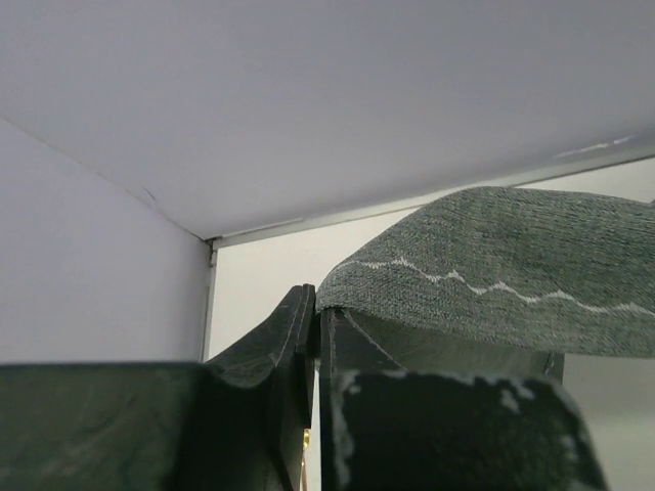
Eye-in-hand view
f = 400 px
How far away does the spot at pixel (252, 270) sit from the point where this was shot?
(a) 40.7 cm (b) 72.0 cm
(b) 72.0 cm
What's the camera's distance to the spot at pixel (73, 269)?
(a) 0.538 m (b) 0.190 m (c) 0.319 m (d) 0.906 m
(a) 0.538 m
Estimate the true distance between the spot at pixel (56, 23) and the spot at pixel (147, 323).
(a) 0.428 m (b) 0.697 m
(a) 0.428 m
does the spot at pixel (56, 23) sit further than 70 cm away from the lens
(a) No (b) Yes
(a) No
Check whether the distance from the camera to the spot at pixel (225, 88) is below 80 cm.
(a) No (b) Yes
(b) Yes
